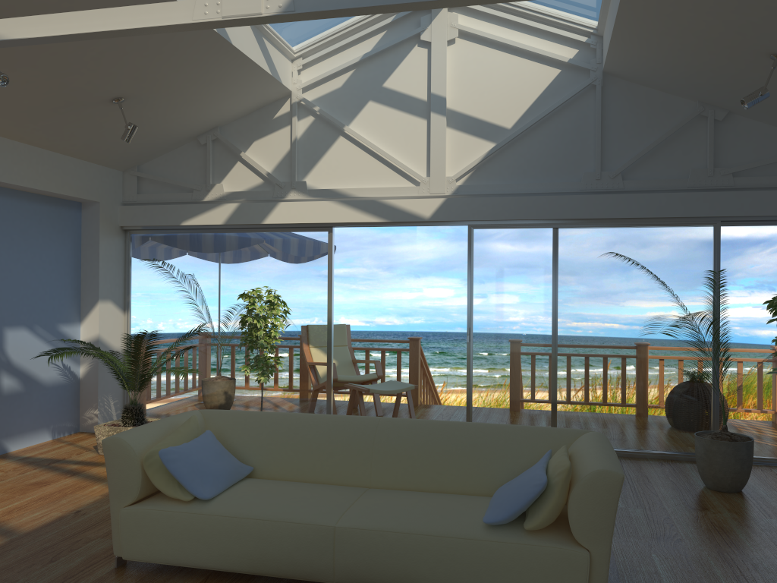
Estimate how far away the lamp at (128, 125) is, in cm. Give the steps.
Edges: (117, 97), (129, 143)
Actual size ≈ 38.3 cm
Size in pixels = √((129 - 117)² + (143 - 97)²) = 48 px
Focal length ≈ 670 px
Distance = focal length × actual size / size in pixels = 670 × 38.3 / 48 = 534.6 cm
